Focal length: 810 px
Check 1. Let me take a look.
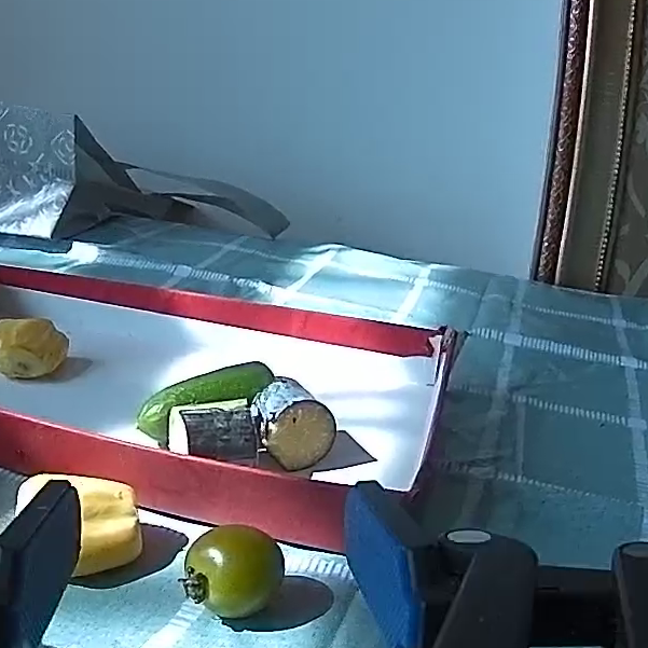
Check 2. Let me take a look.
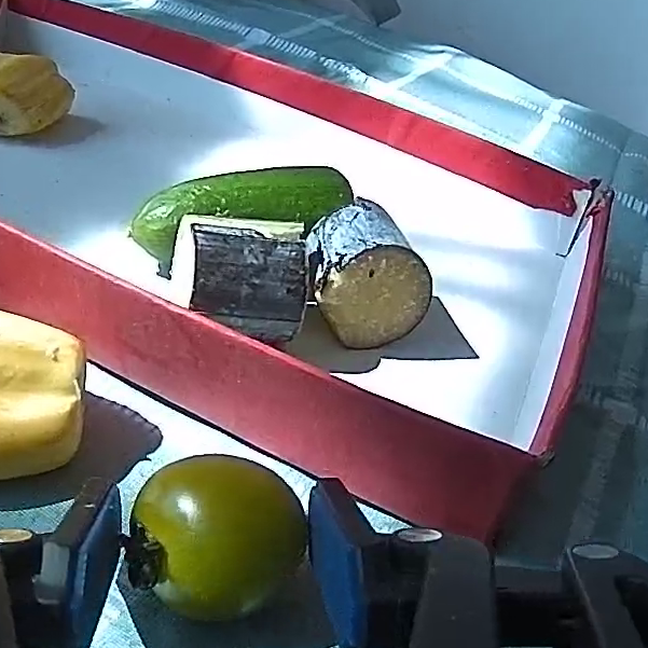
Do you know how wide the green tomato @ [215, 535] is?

It measures about 3.4 cm.

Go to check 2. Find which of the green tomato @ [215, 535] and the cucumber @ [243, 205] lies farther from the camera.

The cucumber is the more distant one.

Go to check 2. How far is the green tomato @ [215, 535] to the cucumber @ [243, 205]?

Close to 12.7 cm.

